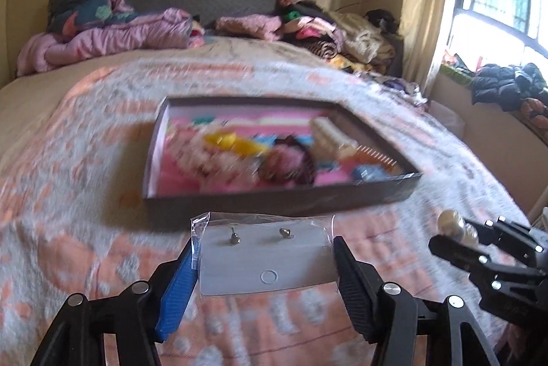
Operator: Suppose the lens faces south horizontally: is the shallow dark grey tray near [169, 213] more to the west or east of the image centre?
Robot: East.
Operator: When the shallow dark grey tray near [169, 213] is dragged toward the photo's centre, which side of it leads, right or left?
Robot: Right.
